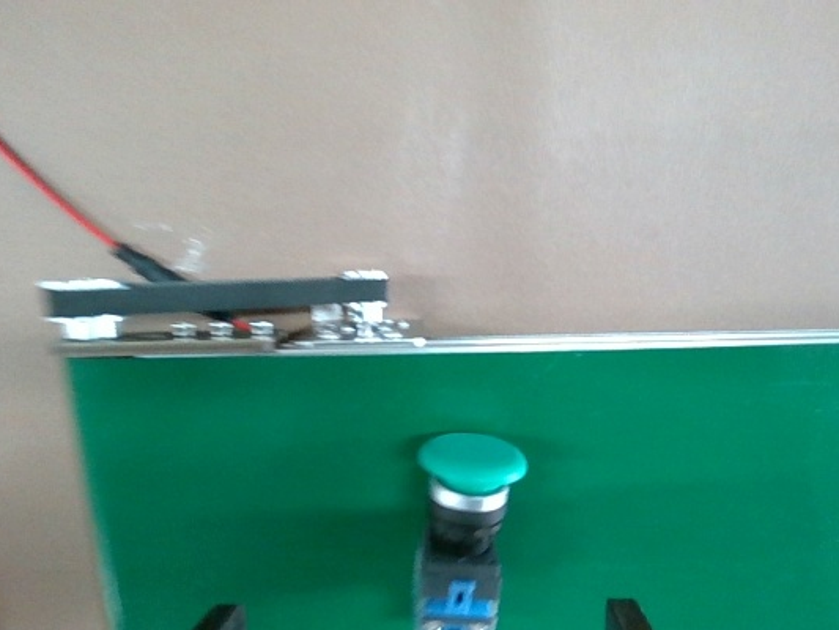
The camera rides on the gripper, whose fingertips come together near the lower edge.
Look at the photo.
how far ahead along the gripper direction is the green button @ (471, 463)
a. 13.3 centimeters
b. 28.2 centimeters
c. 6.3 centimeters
c
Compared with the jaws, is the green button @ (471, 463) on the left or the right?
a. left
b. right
b
